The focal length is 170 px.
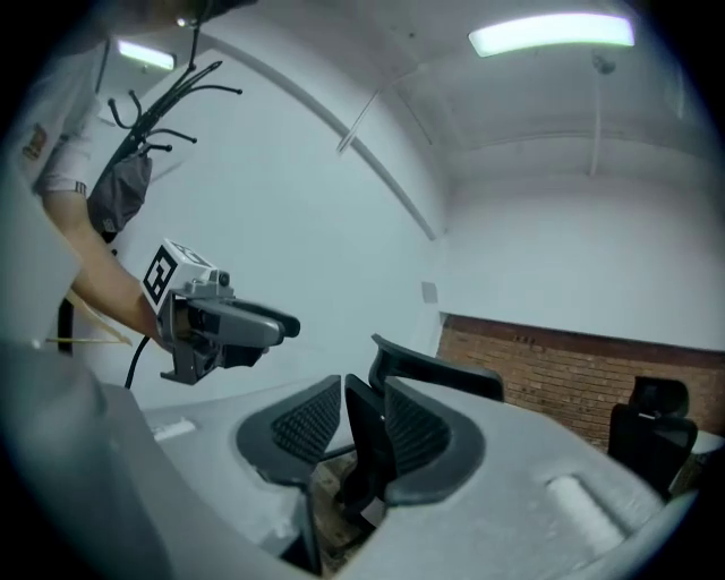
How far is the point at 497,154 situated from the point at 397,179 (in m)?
1.45

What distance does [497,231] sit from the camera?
1499 millimetres

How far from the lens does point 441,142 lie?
156.1 cm

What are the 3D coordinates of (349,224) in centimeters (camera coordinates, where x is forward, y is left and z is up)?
(104.6, 9.6, 41.7)

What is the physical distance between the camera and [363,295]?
118.7 centimetres

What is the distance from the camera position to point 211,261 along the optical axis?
580mm

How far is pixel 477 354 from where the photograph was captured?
1.43 m

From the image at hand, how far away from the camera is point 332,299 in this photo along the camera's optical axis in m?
1.02

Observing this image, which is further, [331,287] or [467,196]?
[467,196]

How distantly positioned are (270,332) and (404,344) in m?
1.63

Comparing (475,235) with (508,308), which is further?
(475,235)

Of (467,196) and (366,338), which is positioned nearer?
(366,338)

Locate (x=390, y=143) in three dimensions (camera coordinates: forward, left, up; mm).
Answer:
(1144, -211, 1209)

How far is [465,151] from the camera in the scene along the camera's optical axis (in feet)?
5.01

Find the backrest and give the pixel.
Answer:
[441,370]

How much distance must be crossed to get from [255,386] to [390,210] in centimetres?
148.9

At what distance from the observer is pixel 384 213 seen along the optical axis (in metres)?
1.25

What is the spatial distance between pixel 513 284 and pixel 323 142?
1898 millimetres
